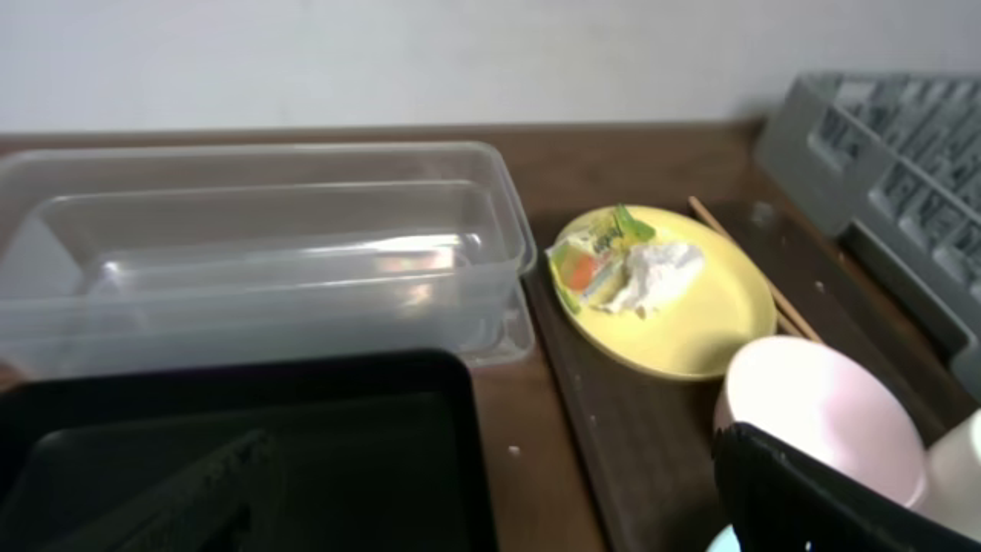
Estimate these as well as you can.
How big is the gap between the gripper tips and the pinkish bowl seen at column 799, row 390?
(a) 21 centimetres
(b) 34 centimetres
(c) 54 centimetres
Answer: (b) 34 centimetres
Estimate depth: the plate seen at column 679, row 345.
(a) 24 centimetres
(b) 39 centimetres
Answer: (b) 39 centimetres
How far are you from the white scrap seen at column 666, row 266? Measure from the fingertips.
(a) 144 centimetres
(b) 71 centimetres
(c) 17 centimetres
(d) 35 centimetres
Answer: (d) 35 centimetres
Is the plate seen at column 679, row 345 rightward of where the gripper currently is?
(a) Yes
(b) No
Answer: (a) Yes
